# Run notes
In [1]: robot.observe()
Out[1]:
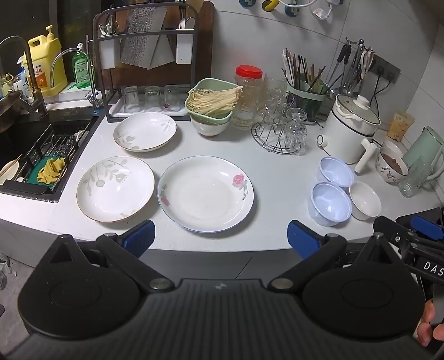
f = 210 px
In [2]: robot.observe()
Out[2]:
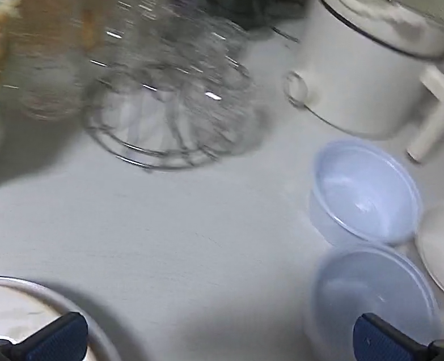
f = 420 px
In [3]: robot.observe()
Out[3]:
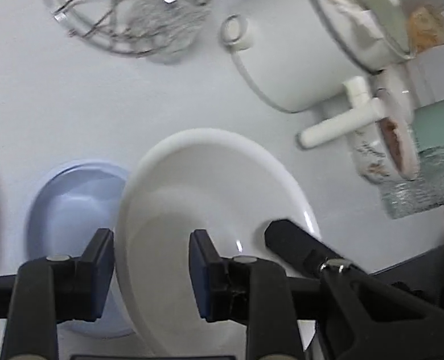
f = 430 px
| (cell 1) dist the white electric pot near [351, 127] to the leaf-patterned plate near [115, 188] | 651 mm. |
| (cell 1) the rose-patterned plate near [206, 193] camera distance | 451 mm. |
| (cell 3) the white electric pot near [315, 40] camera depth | 426 mm. |
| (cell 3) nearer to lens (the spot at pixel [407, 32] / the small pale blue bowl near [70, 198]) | The small pale blue bowl near [70, 198]. |
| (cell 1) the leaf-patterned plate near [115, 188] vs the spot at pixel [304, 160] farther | The spot at pixel [304, 160]. |
